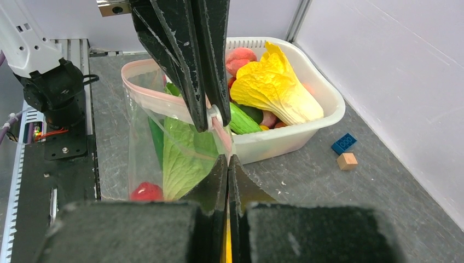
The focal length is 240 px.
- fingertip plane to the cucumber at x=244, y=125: 21.4 centimeters
